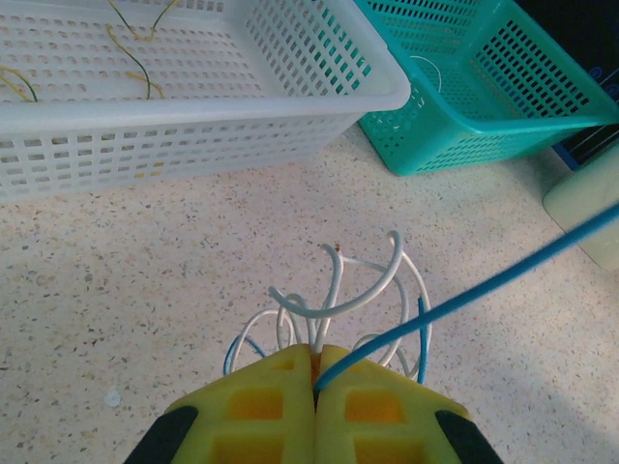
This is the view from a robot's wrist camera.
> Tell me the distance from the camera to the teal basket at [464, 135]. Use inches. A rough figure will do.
12 inches.
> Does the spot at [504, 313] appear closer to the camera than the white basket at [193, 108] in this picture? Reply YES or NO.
NO.
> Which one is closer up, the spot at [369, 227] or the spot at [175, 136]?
The spot at [175, 136].
